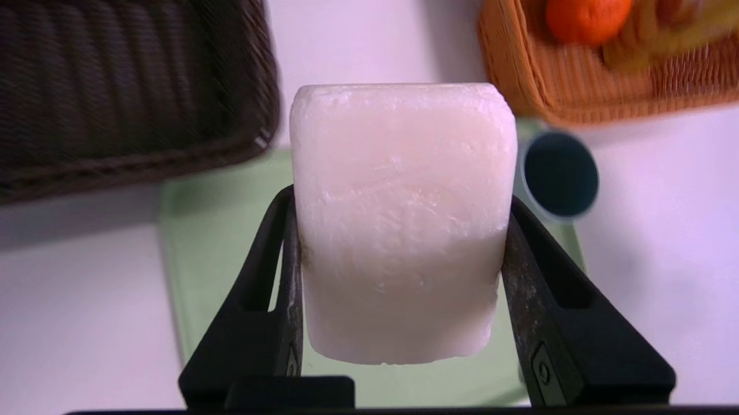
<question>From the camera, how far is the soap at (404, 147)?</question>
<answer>100 millimetres</answer>
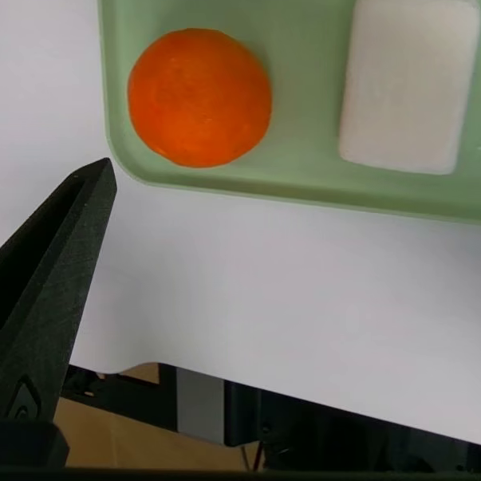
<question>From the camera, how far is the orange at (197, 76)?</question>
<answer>243 millimetres</answer>
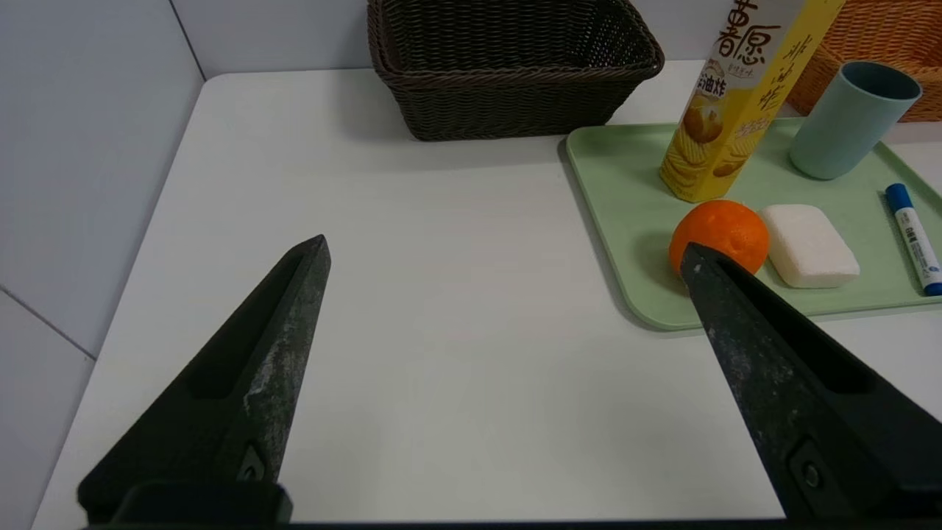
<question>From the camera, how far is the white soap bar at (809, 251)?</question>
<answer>416 millimetres</answer>
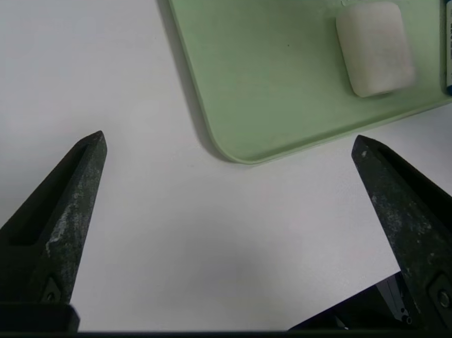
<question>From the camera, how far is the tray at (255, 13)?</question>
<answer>296 millimetres</answer>
